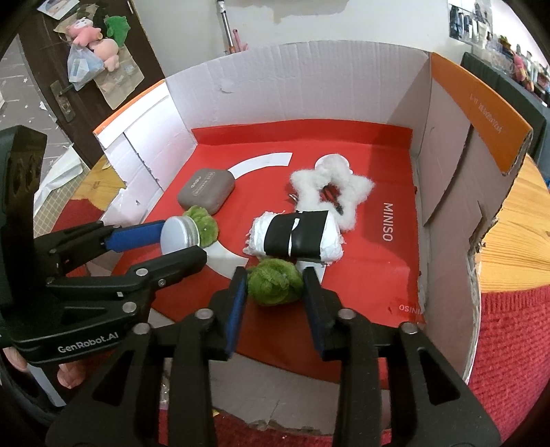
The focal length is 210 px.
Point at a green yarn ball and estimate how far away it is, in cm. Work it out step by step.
Location: (275, 281)
Edge pixels: (275, 258), (275, 305)
Size in pixels = 305 - 258 = 47 px
Physical size ~ 2.5 cm
Depth = focal length * physical size / size in pixels = 210 * 2.5 / 47 = 11.2 cm
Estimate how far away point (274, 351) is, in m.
0.106
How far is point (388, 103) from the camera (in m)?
0.144
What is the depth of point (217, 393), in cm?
9.4
